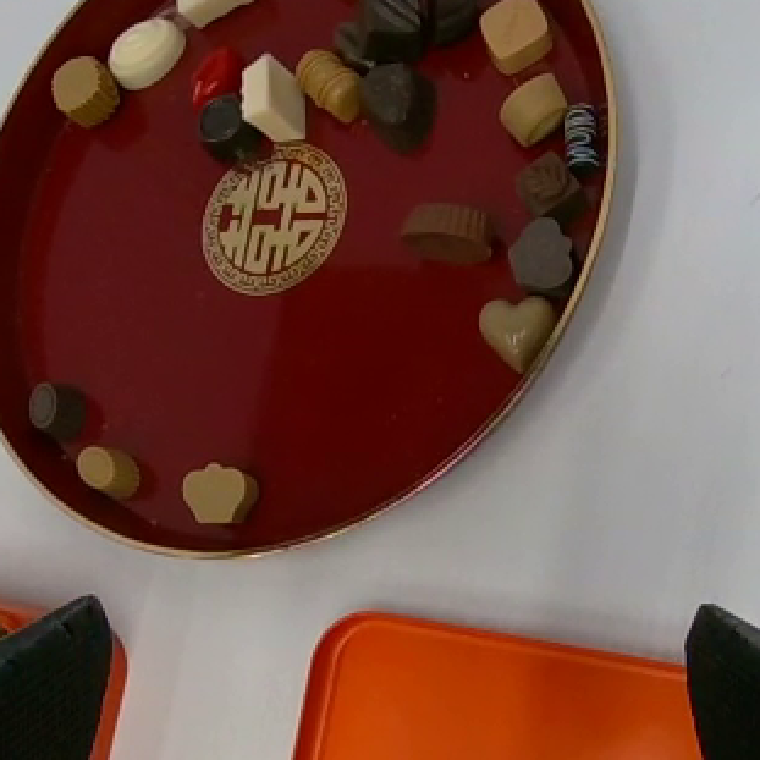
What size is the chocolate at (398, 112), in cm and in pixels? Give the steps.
True span ≈ 3.2 cm
Edge pixels: (398, 64), (398, 150)
Span in pixels = 150 - 64 = 86 px
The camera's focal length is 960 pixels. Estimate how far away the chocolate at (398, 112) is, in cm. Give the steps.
Distance = focal length * true span / span in pixels = 960 * 3.2 / 86 = 35.7 cm
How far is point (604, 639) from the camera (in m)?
0.331
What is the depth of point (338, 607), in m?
0.371
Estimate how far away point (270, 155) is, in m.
0.416
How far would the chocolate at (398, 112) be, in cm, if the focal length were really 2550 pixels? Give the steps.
Distance = focal length * true span / span in pixels = 2550 * 3.2 / 86 = 94.9 cm
